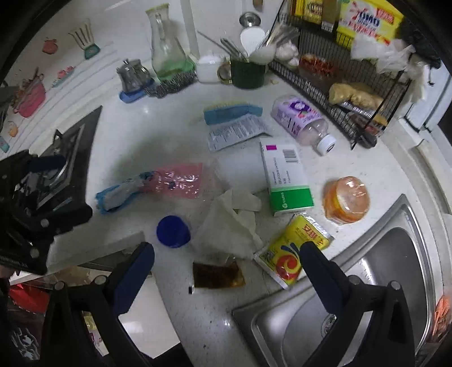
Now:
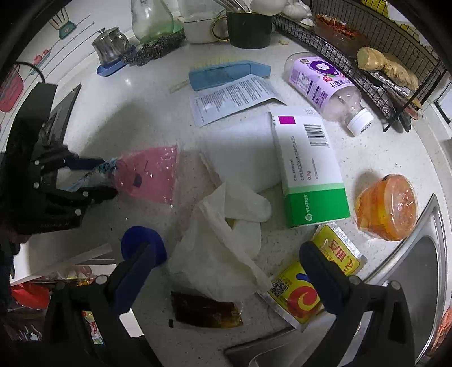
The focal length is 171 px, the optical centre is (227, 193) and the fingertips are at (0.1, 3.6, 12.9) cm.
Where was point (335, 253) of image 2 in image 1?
[308, 233]
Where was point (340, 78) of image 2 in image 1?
[311, 113]
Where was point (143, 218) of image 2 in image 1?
[175, 210]
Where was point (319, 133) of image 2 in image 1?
[293, 155]
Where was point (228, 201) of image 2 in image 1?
[234, 199]
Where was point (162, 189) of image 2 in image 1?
[192, 188]
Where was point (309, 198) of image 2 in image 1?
[285, 194]
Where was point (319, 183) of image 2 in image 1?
[291, 185]
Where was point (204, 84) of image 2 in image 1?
[215, 121]
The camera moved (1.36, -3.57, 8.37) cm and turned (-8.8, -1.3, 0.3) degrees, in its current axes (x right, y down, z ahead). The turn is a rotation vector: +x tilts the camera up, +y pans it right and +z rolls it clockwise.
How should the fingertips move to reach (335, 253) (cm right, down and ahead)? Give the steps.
Same point in image 1: (308, 233)
Lens distortion: too large to triangulate
Depth by eye ≈ 13.1 cm
Right of the camera ≈ 10.1 cm
Down from the camera ≈ 5.6 cm
Offset = (right, down, depth) - fingertips = (10.1, 5.6, 13.1) - (0.1, 3.6, 12.9) = (10.0, 2.0, 0.2) cm
If I closed now, would that point be between the fingertips? no
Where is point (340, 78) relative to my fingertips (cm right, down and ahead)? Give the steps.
Same point in image 1: (311, 113)
Lens distortion: too large to triangulate
Depth by eye ≈ 13.9 cm
Right of the camera ≈ 13.8 cm
Down from the camera ≈ -14.1 cm
Offset = (right, down, depth) - fingertips = (13.8, -14.1, 13.9) - (0.1, 3.6, 12.9) = (13.7, -17.7, 1.0) cm
If I closed now, would that point be between the fingertips? no
